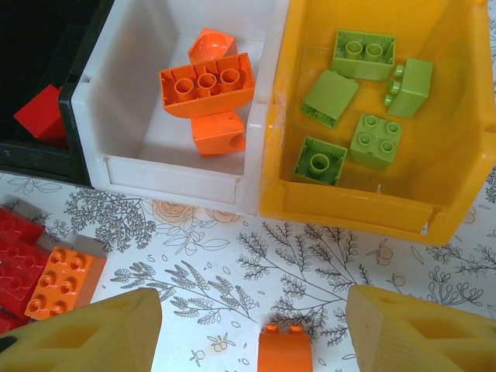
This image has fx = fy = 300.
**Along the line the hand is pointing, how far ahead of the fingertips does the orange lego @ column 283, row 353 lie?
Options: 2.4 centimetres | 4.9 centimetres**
4.9 centimetres

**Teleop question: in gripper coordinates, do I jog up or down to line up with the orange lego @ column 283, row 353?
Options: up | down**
down

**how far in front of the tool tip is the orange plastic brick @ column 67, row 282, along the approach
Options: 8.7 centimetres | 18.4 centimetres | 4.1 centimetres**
8.7 centimetres

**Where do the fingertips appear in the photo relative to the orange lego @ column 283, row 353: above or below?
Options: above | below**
above

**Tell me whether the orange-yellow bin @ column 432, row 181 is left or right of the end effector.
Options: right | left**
right

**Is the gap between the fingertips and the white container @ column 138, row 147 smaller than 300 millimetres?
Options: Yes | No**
Yes

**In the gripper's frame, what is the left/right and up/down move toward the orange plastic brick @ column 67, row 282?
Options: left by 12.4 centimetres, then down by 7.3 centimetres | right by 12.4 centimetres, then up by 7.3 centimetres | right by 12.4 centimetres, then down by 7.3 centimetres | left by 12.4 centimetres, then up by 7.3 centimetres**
left by 12.4 centimetres, then down by 7.3 centimetres

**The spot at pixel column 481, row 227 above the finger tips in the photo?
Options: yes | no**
yes

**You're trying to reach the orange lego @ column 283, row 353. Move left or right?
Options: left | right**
right

